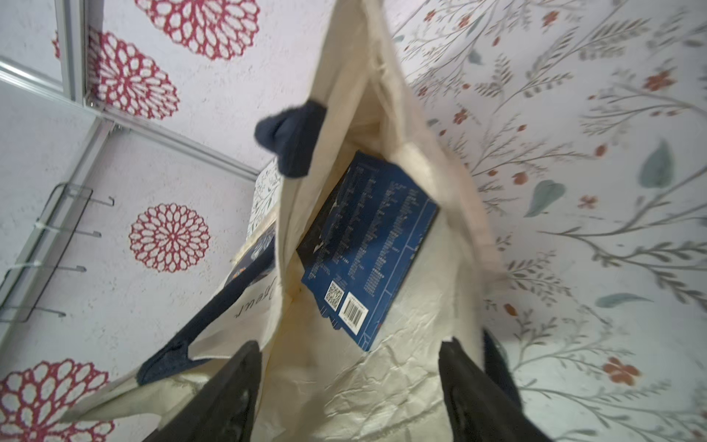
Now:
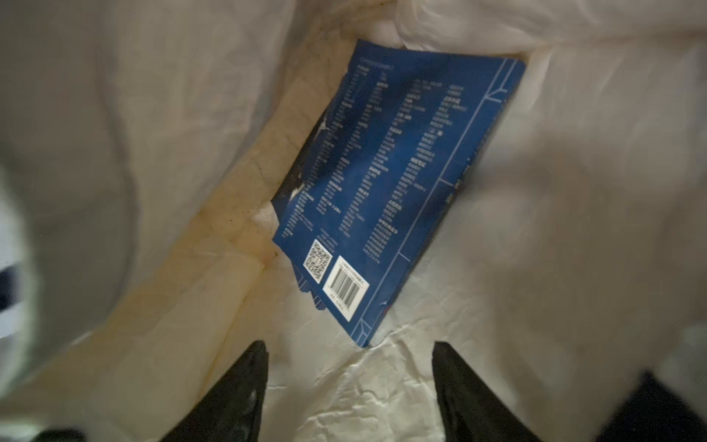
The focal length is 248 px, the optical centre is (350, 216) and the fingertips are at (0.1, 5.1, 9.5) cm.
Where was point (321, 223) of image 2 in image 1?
[335, 270]
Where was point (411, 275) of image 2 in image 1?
[393, 303]
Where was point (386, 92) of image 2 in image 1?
[374, 186]
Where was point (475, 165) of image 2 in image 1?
[424, 238]
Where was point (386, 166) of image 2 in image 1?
[376, 234]
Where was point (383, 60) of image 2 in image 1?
[372, 165]
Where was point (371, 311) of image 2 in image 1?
[370, 327]
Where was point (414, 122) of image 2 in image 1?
[391, 208]
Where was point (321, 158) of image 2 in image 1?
[334, 224]
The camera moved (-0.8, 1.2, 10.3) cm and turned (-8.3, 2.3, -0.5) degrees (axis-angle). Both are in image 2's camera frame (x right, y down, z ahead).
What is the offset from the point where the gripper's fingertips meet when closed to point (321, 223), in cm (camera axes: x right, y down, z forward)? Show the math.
Same point in image 1: (335, 270)
Lens distortion: small, but non-square pixels can throw off triangulation
Depth ≈ 20.5 cm
Right of the camera = (x - centre x) · depth / focal length = (321 - 350) · 20.5 / 248 = -2.4 cm
Down from the camera = (y - centre y) · depth / focal length = (223 - 216) · 20.5 / 248 = 0.6 cm
From the fingertips = (right, down, depth) - fingertips = (-2.4, 0.6, 20.5) - (0.1, 5.1, 9.5) = (-2.5, -4.5, 11.0) cm
Between the fingers? no
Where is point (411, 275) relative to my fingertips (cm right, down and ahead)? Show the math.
Same point in image 1: (393, 303)
Lens distortion: small
Corrected for the turn = (393, 303) rotated by (8.3, -2.3, 0.5) degrees = (381, 264)
Shift in x = 381 - 411 = -30 px
Pixels from centre = 381 - 350 = 31 px
Depth = (focal length · move right - pixels from centre · move ahead) / shift = (248 · (-0.8) - 31 · 10.3) / (-30) = (-198.4 - 319.3) / (-30) = -517.7 / (-30) = 17.3 cm
Right of the camera ≈ 4.3 cm
Down from the camera ≈ 3.8 cm
From the fingertips = (right, down, depth) - fingertips = (4.3, 3.8, 17.3) - (0.1, 5.1, 9.5) = (4.2, -1.3, 7.8) cm
Between the fingers? no
